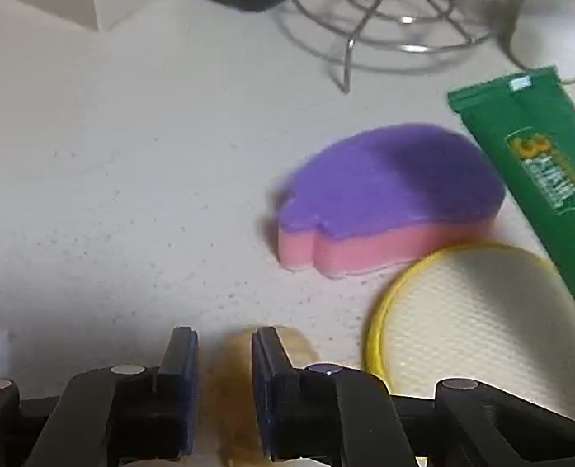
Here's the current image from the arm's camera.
- spatial distance the counter at column 19, row 176 to the point at column 357, row 413: 11 inches.
- farther target (the sponge at column 390, row 197, the counter at column 19, row 176): The counter.
- the point at column 214, row 70 distance to camera: 15 inches.
- the point at column 482, row 293 z-depth: 10 inches.
- the point at column 80, row 201 depth from viewpoint: 12 inches.
- the point at column 214, row 70 → the sponge at column 390, row 197 length: 7 inches.
- the point at column 44, row 247 to the point at column 482, row 293 dist: 8 inches.
